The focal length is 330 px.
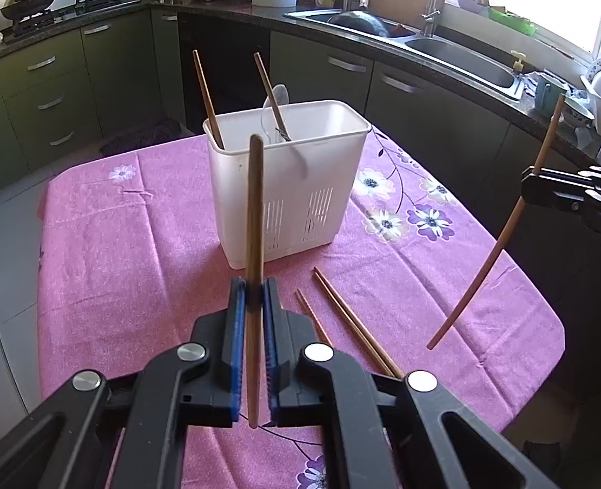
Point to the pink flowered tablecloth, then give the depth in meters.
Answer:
(125, 253), 0.356 meters

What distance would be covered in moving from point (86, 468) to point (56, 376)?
29.2cm

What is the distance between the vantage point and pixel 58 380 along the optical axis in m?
0.241

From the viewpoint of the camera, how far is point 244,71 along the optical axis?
3.800 ft

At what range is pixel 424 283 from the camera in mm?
379

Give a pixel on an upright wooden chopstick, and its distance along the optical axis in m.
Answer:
(255, 220), 0.116 m

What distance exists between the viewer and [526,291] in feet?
1.262

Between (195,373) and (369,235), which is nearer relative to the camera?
(195,373)

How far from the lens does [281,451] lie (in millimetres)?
246

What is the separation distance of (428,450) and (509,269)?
0.447 metres

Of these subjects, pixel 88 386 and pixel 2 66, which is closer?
pixel 88 386

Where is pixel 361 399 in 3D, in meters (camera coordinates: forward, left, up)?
(0.069, -0.015, -0.035)

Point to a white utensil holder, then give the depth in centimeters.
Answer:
[288,182], 29.0 centimeters

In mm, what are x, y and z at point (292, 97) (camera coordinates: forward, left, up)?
(1083, 19, 510)

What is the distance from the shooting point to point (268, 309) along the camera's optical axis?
0.107 meters

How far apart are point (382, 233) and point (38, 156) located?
1.756 meters

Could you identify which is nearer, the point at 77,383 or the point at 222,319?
the point at 77,383

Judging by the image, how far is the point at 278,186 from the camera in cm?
28.7

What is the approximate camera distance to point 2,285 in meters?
0.974

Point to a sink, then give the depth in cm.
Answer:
[455, 52], 95.5 cm

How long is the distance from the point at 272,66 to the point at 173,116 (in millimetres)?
941
